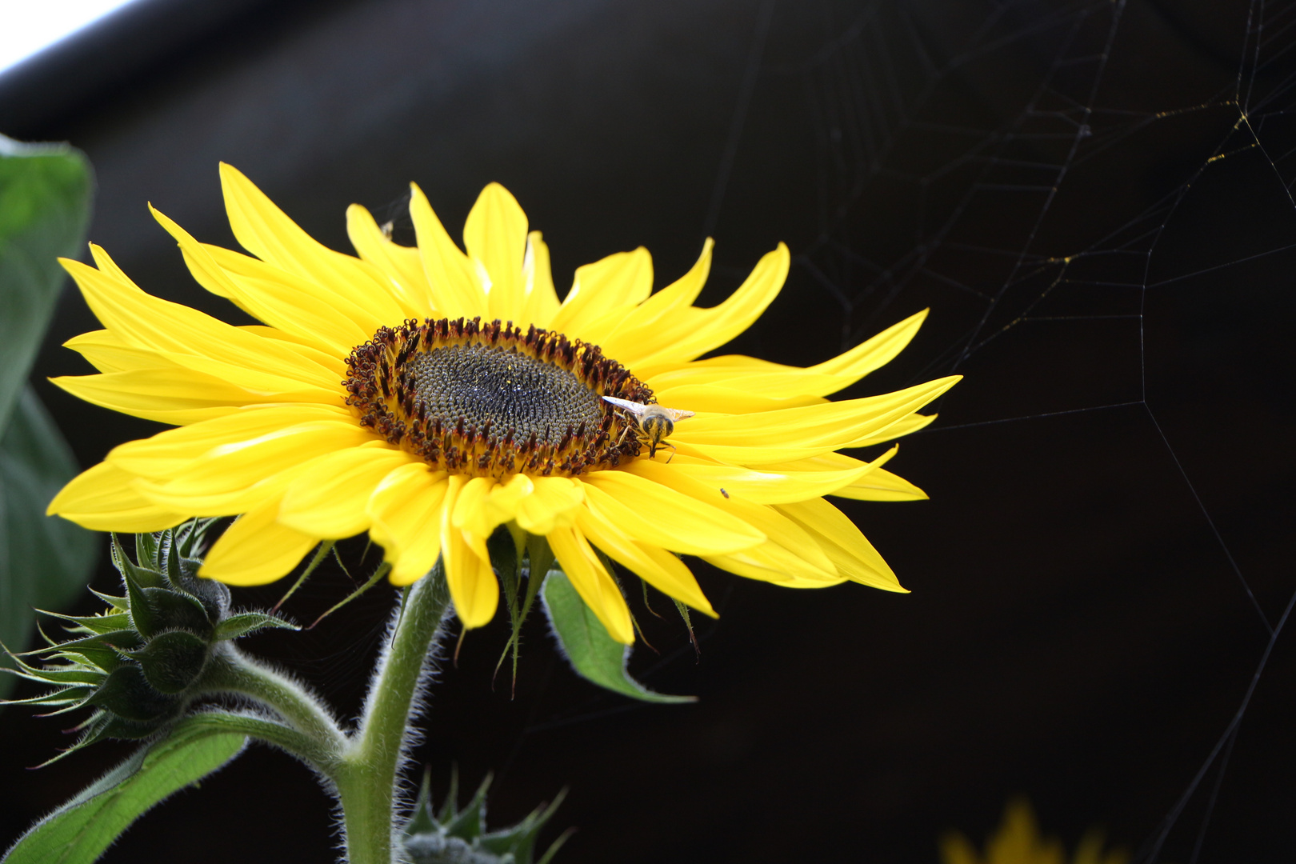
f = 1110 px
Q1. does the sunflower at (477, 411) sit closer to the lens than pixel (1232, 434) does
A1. Yes

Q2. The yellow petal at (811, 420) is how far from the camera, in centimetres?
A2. 18.1 centimetres.

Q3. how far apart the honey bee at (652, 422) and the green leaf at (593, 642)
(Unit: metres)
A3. Approximately 0.046 metres.

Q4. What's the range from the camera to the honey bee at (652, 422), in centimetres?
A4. Approximately 17.9 centimetres.

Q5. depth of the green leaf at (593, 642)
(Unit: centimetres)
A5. It's roughly 20.0 centimetres from the lens.

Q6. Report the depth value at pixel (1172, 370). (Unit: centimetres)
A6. It's about 23.2 centimetres away.

